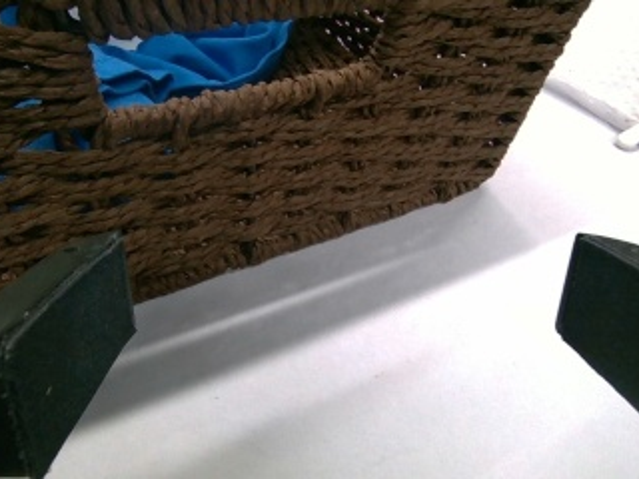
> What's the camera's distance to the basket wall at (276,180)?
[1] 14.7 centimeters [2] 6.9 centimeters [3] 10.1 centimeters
1
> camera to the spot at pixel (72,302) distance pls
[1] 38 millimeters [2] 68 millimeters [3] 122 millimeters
2
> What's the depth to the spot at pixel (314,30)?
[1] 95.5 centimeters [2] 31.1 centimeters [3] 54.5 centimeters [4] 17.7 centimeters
2
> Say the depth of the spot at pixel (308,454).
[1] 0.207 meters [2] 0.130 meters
2
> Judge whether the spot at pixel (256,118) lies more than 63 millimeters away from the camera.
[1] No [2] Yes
2
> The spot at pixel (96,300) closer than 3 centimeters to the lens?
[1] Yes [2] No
2
